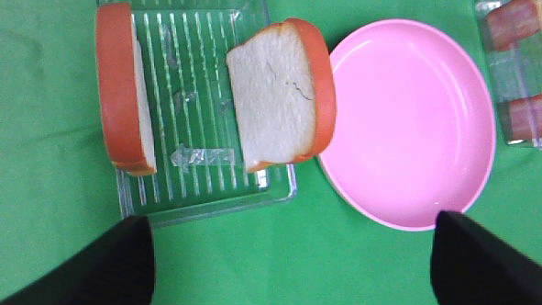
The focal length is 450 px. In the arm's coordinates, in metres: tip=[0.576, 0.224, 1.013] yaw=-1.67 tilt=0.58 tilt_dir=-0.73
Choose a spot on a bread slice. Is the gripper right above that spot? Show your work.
Bread slice: pixel (282, 81)
Spot straight below the gripper: (161, 192)
Offset right in the picture ≈ 0.068 m
Offset up in the picture ≈ 0.083 m
Picture right, in the arm's axes = (cos(yaw), sin(yaw)) = (cos(-1.67), sin(-1.67)) = (-0.099, -0.995)
Picture up, in the arm's axes = (-sin(yaw), cos(yaw)) = (0.995, -0.099)
Move = offset right × picture right + offset up × picture up = 0.068 × (-0.099, -0.995) + 0.083 × (0.995, -0.099) = (0.076, -0.076) m
Target = tip + move = (0.576, 0.224) + (0.076, -0.076) = (0.652, 0.148) m
Distance to move = √(0.076² + (-0.076)²) = 0.107 m
Lined up (within 0.02 m)? 0.107 ≥ 0.02, so no
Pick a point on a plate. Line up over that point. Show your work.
Plate: pixel (410, 151)
Spot straight below the gripper: (161, 192)
Offset right in the picture ≈ 0.246 m
Offset up in the picture ≈ 0.042 m
Picture right, in the arm's axes = (cos(yaw), sin(yaw)) = (cos(-1.67), sin(-1.67)) = (-0.099, -0.995)
Picture up, in the arm's axes = (-sin(yaw), cos(yaw)) = (0.995, -0.099)
Move = offset right × picture right + offset up × picture up = 0.246 × (-0.099, -0.995) + 0.042 × (0.995, -0.099) = (0.017, -0.249) m
Target = tip + move = (0.576, 0.224) + (0.017, -0.249) = (0.593, -0.025) m
Distance to move = √(0.017² + (-0.249)²) = 0.250 m
Lined up before moving (within 0.02 m)? 0.250 ≥ 0.02, so no
